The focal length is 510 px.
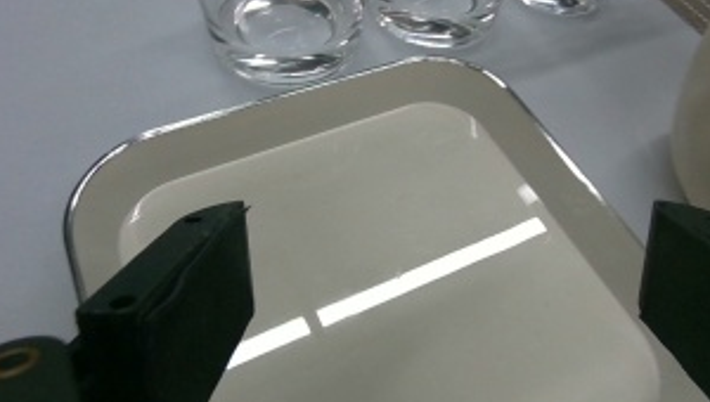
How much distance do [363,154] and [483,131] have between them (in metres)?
0.049

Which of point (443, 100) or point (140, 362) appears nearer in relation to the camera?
point (140, 362)

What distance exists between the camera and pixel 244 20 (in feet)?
0.622

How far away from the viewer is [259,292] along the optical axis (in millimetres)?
161

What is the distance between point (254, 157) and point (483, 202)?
8.4 centimetres

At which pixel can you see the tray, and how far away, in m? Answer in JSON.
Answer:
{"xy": [403, 228], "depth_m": 0.178}

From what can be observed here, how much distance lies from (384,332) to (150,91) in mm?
133

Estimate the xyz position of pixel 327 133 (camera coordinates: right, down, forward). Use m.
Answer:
(-0.010, -0.025, 0.193)

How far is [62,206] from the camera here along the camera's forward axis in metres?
0.180

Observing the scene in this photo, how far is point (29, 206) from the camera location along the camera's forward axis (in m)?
0.179

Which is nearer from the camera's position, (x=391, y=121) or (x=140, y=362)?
(x=140, y=362)

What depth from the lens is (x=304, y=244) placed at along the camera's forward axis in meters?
0.171

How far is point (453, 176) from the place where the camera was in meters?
0.191

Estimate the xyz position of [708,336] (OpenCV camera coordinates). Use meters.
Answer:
(0.048, 0.018, 0.065)

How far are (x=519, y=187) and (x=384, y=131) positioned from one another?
0.182 feet

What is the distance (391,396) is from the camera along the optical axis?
5.77 inches

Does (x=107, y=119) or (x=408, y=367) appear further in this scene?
(x=107, y=119)

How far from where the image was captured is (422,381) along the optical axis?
14.9 cm
